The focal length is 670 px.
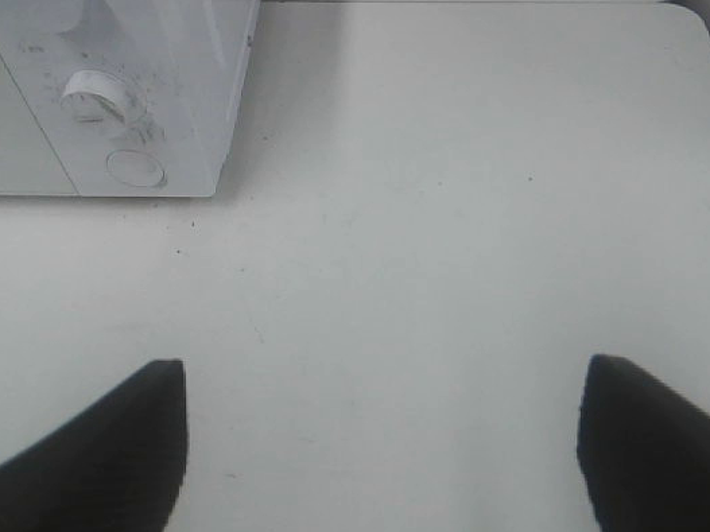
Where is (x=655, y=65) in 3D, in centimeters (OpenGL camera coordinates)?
(25.5, 17.1, -55.8)

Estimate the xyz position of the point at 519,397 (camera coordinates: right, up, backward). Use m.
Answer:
(0.096, -0.077, -0.393)

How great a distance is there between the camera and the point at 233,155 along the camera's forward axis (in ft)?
1.666

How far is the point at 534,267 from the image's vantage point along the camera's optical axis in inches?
17.46

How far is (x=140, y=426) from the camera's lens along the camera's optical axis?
0.100m

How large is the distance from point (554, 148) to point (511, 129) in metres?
0.037

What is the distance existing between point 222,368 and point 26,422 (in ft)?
0.362

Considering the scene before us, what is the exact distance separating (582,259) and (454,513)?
18.9cm

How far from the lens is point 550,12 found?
23.58 inches

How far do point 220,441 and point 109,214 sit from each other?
0.189 metres

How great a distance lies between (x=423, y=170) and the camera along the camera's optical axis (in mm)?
495

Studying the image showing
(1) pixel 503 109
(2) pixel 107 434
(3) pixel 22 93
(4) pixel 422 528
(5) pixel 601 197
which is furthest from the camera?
(1) pixel 503 109

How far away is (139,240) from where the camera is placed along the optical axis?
0.465m

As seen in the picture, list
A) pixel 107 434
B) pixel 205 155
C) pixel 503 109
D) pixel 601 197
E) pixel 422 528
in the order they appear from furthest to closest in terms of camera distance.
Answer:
pixel 503 109 → pixel 601 197 → pixel 205 155 → pixel 422 528 → pixel 107 434

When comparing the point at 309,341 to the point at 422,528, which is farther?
the point at 309,341

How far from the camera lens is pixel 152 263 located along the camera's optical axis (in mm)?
455

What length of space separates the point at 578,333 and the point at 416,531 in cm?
15.5

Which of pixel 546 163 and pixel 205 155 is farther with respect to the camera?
pixel 546 163

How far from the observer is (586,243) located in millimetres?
454

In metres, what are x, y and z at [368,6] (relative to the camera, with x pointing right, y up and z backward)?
(0.012, 0.240, -0.610)

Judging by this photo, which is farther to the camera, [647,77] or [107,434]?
[647,77]

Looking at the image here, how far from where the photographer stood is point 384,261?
449 millimetres

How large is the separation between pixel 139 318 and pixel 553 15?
441 mm
